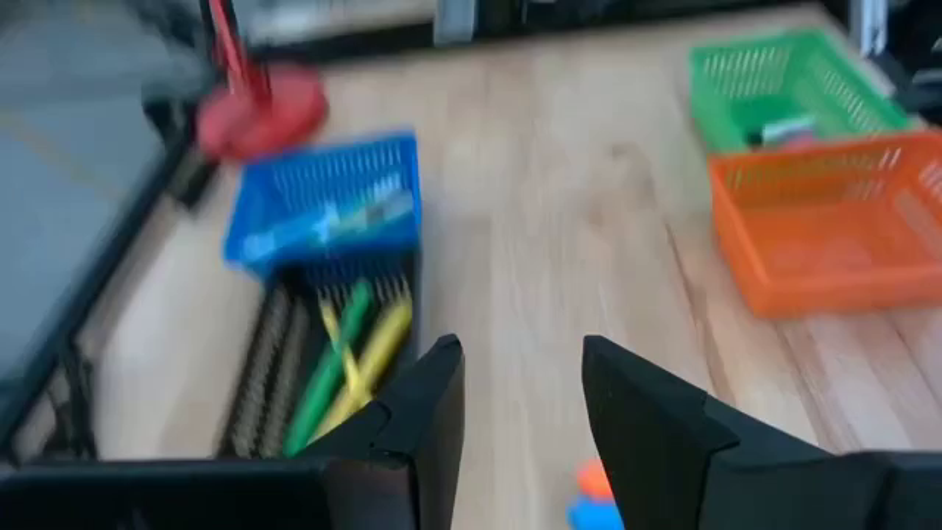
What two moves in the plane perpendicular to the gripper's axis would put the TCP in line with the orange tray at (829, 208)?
right 0.260 m; down 0.023 m
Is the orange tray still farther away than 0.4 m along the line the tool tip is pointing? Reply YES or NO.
NO
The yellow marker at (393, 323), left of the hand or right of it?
left
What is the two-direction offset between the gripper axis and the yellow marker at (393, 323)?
left 0.069 m; down 0.098 m
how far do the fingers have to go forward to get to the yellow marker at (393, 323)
0.214 m
